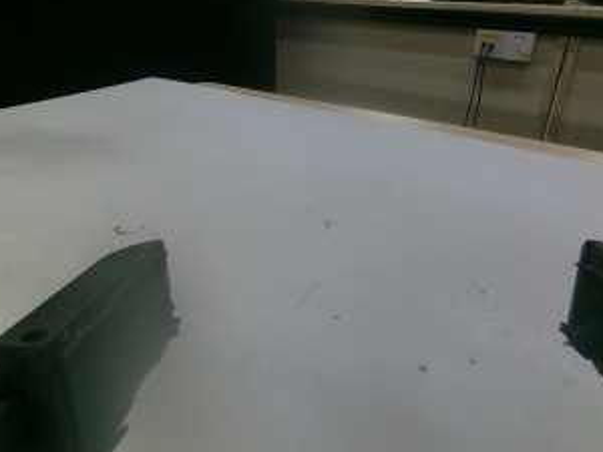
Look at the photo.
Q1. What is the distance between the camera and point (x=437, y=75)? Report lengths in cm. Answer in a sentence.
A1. Point (x=437, y=75) is at a depth of 148.4 cm.

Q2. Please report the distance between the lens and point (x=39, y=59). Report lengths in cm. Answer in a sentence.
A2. Relative to the camera, point (x=39, y=59) sits at a depth of 87.2 cm.

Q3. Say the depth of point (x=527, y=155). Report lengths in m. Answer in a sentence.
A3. The z-distance from the camera to point (x=527, y=155) is 0.379 m.

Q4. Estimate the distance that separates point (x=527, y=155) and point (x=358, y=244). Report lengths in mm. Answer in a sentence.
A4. The segment joining point (x=527, y=155) and point (x=358, y=244) has a length of 218 mm.

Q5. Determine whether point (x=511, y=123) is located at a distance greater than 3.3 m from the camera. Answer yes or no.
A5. No.

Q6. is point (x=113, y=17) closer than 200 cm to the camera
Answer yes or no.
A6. Yes.

